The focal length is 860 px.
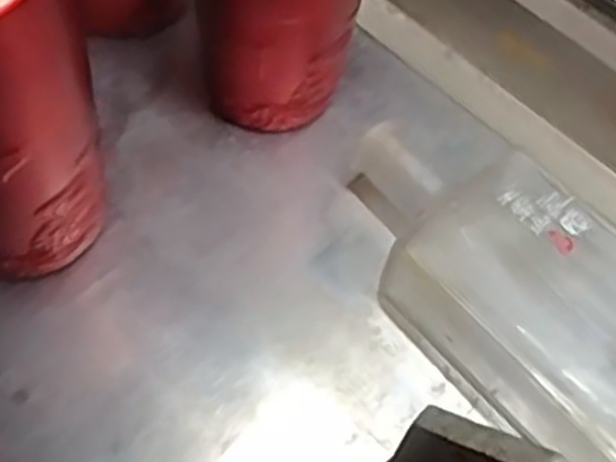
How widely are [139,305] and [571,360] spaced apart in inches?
7.66

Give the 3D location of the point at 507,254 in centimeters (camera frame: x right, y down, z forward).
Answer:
(8.9, 1.0, 38.4)

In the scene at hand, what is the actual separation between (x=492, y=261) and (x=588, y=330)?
1.96 inches

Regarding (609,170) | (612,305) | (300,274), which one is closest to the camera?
(612,305)

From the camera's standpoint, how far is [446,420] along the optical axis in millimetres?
294

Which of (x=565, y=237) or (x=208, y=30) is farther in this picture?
(x=208, y=30)

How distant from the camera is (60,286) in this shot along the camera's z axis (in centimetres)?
40.7

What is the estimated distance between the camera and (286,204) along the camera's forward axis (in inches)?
17.41

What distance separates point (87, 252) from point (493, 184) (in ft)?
0.64

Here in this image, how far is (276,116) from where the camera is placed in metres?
0.45

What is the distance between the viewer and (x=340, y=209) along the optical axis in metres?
0.44

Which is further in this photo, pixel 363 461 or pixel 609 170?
pixel 609 170

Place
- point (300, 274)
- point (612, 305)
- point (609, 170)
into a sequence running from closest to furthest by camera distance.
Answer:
1. point (612, 305)
2. point (300, 274)
3. point (609, 170)

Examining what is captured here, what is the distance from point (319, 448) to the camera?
0.39m

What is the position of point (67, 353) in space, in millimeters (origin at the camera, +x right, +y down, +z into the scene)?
(-107, 54, 392)

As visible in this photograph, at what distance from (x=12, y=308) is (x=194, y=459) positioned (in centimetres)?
10.8

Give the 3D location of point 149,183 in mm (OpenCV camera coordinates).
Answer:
(-81, -25, 443)

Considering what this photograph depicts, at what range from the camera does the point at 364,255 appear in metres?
0.43

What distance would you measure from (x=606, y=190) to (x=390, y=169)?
0.557ft

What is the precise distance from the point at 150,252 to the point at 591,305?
0.20 meters

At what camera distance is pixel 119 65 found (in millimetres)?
470

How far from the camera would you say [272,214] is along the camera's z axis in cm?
43.7

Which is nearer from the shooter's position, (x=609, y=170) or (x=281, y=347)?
(x=281, y=347)
